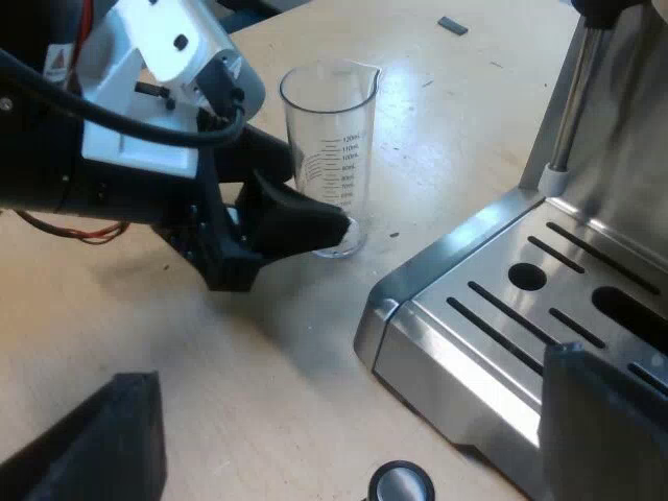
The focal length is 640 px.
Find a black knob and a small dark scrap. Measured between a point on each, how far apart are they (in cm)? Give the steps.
Black knob: at (400, 480), depth ≈ 23.5 cm
Small dark scrap: at (451, 25), depth ≈ 61.1 cm
Offset in the image plane ≈ 31.7 cm
Depth offset = 61.1 − 23.5 = 37.6 cm
Distance = √(offset in the image plane² + depth offset²) = √(31.7² + 37.6²) = 49.2 cm
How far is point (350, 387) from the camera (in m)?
0.343
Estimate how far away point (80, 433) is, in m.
0.081
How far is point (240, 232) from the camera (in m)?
0.300
